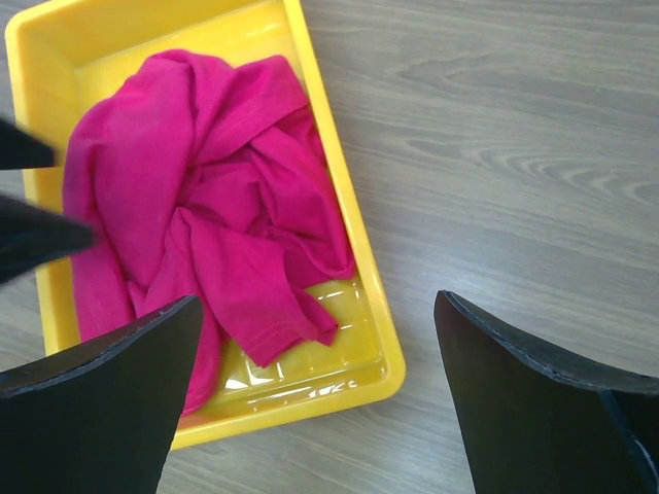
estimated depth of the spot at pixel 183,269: 28.8 cm
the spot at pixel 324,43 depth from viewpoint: 36.3 cm
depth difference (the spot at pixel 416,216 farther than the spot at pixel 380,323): 7.2 cm
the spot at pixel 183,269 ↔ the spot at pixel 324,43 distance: 23.4 cm
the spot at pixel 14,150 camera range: 26.7 cm
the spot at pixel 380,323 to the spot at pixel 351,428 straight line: 10.8 cm
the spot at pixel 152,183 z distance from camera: 29.1 cm
